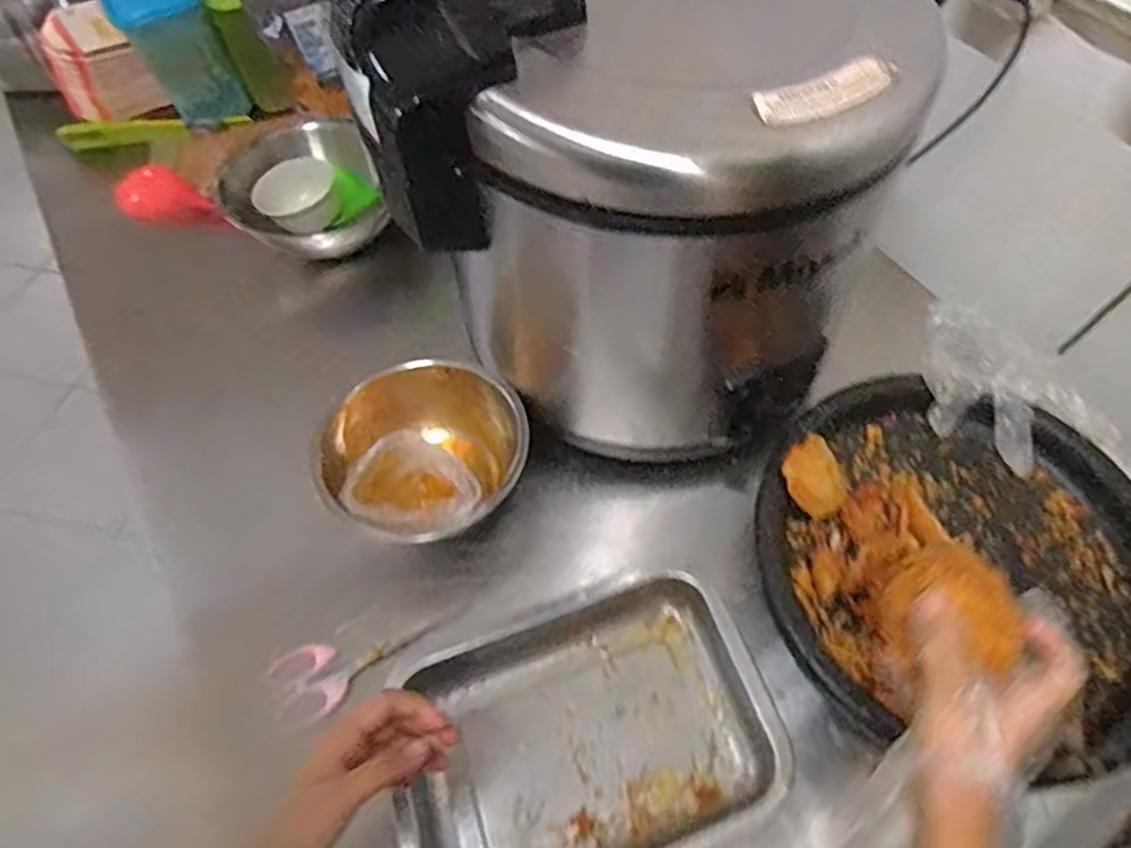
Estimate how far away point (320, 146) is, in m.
0.773
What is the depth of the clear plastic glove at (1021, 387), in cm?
67.0
